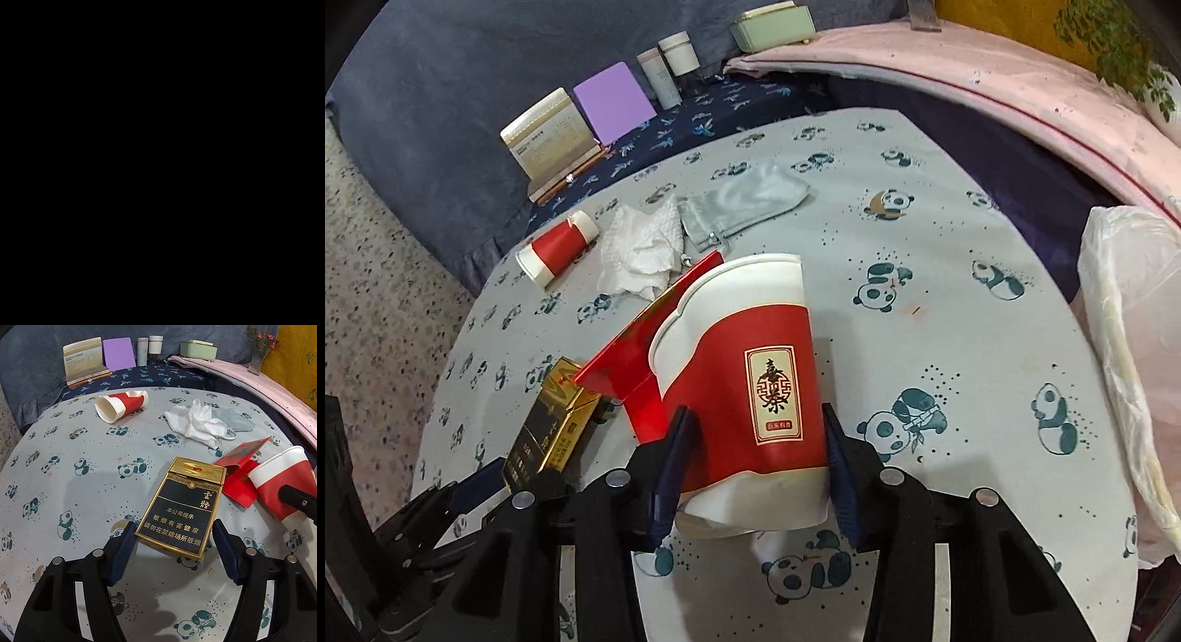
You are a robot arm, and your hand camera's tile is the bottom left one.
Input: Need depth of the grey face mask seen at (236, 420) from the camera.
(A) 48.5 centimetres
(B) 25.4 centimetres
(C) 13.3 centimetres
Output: (B)
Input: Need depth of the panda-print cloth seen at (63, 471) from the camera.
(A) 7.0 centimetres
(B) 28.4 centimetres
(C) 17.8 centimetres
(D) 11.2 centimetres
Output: (C)
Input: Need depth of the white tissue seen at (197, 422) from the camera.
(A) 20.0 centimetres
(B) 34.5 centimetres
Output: (A)
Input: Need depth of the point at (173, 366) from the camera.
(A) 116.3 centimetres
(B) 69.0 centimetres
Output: (B)
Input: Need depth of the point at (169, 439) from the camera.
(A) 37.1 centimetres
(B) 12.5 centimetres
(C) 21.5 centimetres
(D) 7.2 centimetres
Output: (C)
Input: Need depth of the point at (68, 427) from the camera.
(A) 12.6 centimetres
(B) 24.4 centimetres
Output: (B)
